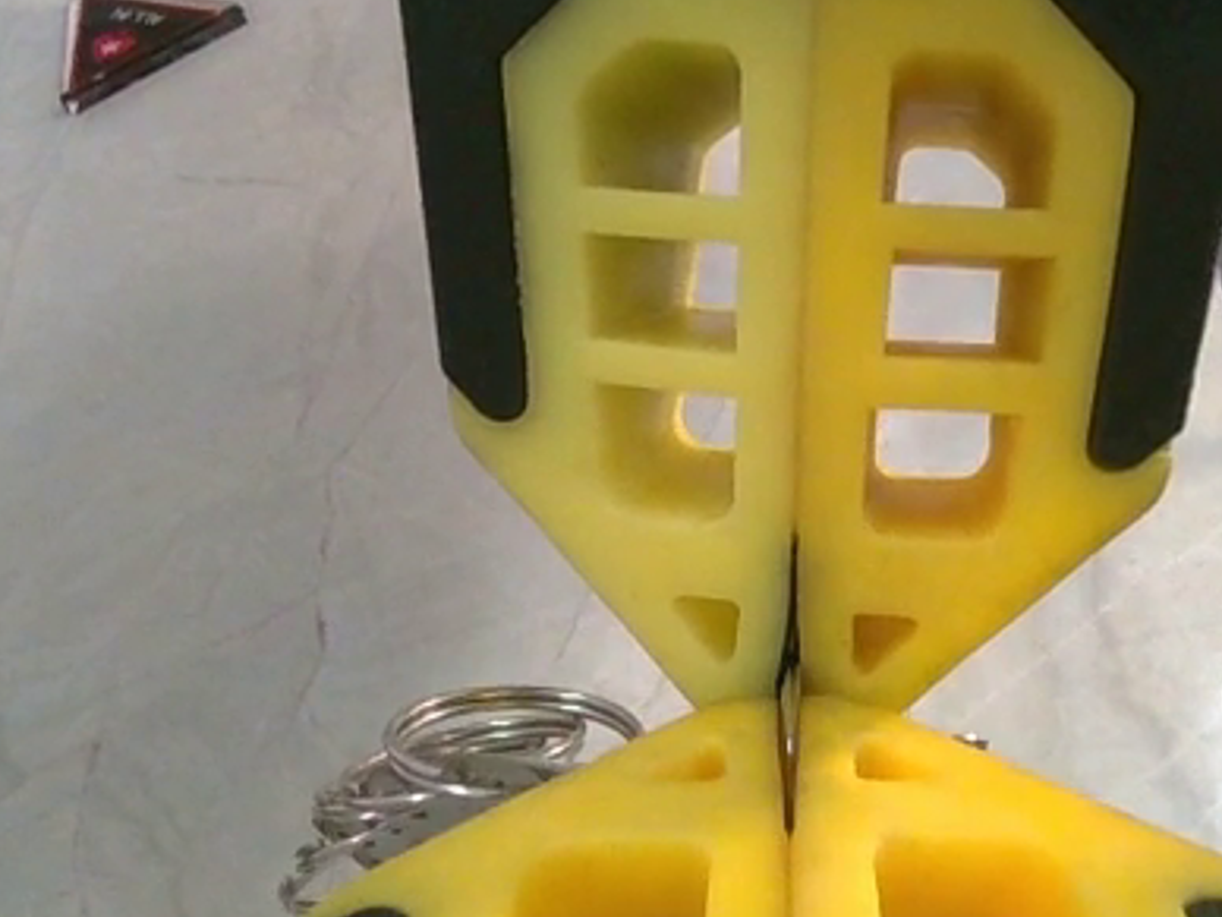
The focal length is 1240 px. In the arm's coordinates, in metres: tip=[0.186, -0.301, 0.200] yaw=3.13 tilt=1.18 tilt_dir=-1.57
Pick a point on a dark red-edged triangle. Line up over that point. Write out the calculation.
Dark red-edged triangle: pixel (124, 33)
Spot straight below the gripper: below the image
Error right in the image ≈ -0.240 m
Error up in the image ≈ 0.334 m
Image right, in the arm's axes = (cos(yaw), sin(yaw)) = (cos(3.13), sin(3.13)) = (-1.000, 0.012)
Image up, in the arm's axes = (-sin(yaw), cos(yaw)) = (-0.012, -1.000)
Move = error right × image right + error up × image up = -0.240 × (-1.000, 0.012) + 0.334 × (-0.012, -1.000) = (0.236, -0.337) m
New position = tip + move = (0.186, -0.301) + (0.236, -0.337) = (0.422, -0.638) m
Distance to move = √(0.236² + (-0.337)²) = 0.411 m
Lined up to begin with (within 0.02 m)? 0.411 ≥ 0.02, so no
